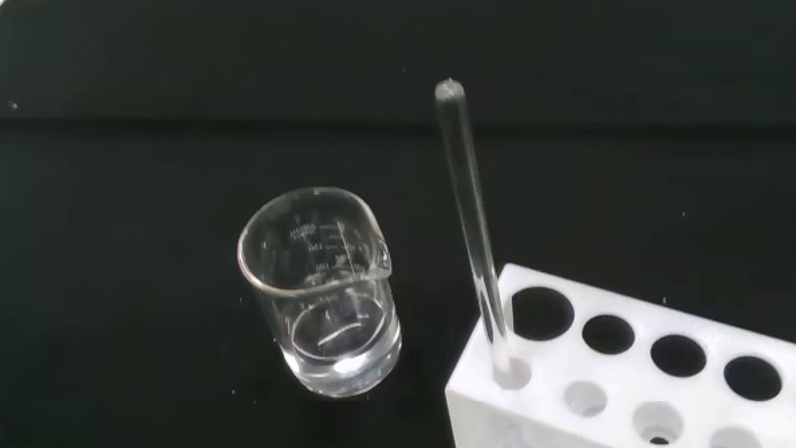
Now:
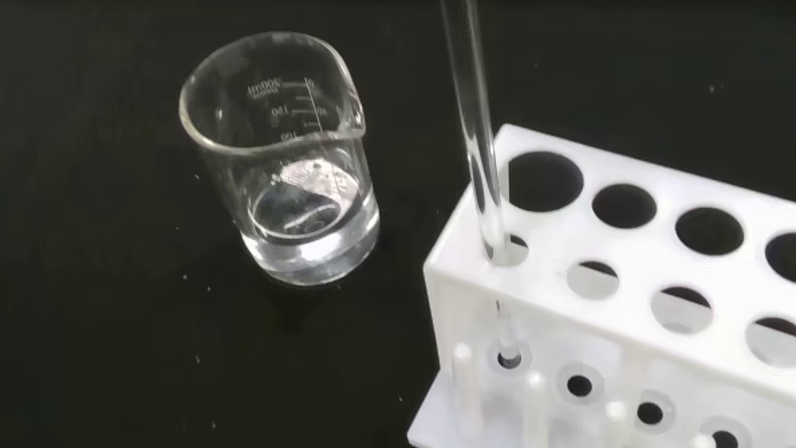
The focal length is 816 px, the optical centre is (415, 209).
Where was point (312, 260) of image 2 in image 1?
[344, 375]
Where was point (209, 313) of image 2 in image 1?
[255, 424]
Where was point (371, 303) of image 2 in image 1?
[397, 412]
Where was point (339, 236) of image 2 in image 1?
[367, 355]
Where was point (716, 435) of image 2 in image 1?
out of view
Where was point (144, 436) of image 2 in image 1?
out of view
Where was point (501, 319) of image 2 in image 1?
[511, 429]
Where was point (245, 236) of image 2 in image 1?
[285, 352]
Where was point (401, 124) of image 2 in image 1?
[416, 247]
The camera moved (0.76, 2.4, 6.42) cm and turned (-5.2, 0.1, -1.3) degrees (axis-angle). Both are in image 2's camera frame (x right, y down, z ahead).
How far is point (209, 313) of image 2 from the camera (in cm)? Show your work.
In image 1: (255, 424)
Lens distortion: small
Corrected for the turn = (255, 424) rotated by (5.2, -0.1, 1.3) degrees = (253, 343)
Shift in x = 253 - 209 = 44 px
Pixels from centre = 253 - 415 = -162 px
Depth = (focal length · move right - pixels from centre · move ahead) / shift = (816 · 0.76 - (-162) · 6.42) / 44 = (620.16 - (-1040.04)) / 44 = 1660.2 / 44 = 37.7 cm
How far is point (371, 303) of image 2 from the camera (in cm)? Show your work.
In image 1: (397, 412)
Lens distortion: small
Corrected for the turn = (397, 412) rotated by (5.2, -0.1, 1.3) degrees = (392, 334)
Shift in y = 334 - 303 = 31 px
Pixels from centre = 334 - 209 = 125 px
Depth = (focal length · move down - pixels from centre · move ahead) / shift = (816 · 2.4 - 125 · 6.42) / 31 = (1958.4 - 802.5) / 31 = 1155.9 / 31 = 37.3 cm
